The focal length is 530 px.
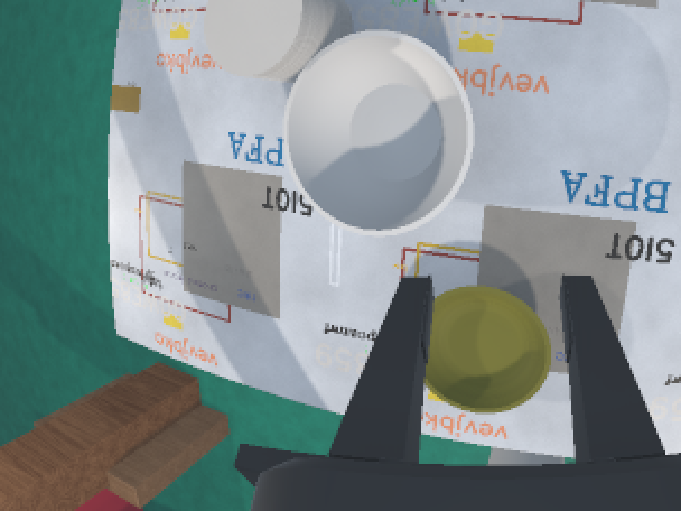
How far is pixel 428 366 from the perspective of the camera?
301 mm

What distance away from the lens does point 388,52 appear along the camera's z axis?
0.259m

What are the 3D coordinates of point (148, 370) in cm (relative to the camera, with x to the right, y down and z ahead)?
(-61.4, 37.6, 161.8)

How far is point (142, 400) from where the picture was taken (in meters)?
1.456

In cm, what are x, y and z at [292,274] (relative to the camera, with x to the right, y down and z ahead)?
(-3.1, 1.2, 33.9)

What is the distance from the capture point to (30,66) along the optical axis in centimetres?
172.0

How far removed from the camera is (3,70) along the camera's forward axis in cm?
181.4

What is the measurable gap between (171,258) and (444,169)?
217 millimetres

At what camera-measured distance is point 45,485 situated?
1.076m

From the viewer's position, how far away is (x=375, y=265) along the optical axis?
1.027 feet

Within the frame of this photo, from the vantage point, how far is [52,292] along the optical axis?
1.889m
